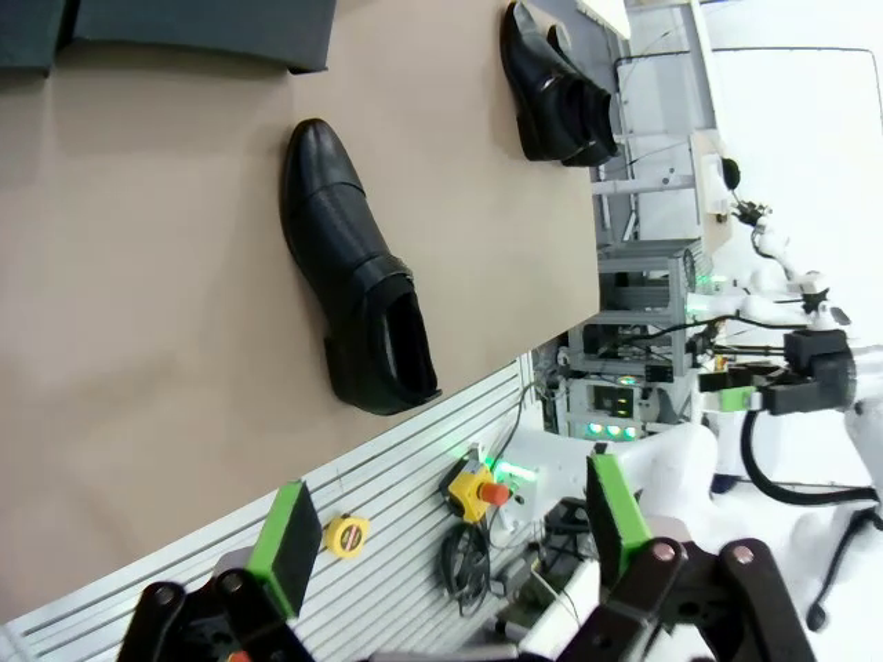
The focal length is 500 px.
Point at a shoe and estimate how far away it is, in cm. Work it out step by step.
Pixel: (381, 371)
Opposite edges: (305, 122), (398, 411)
Apparent span = √((398 − 305)² + (411 − 122)²) = 304 px
Actual span ≈ 26.3 cm
Distance from the camera = focal length × actual span / apparent span = 500 × 26.3 / 304 = 43.3 cm
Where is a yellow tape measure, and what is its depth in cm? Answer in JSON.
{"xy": [348, 531], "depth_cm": 64.7}
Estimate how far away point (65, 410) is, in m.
0.28
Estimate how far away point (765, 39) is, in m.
2.66
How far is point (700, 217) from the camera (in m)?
1.99
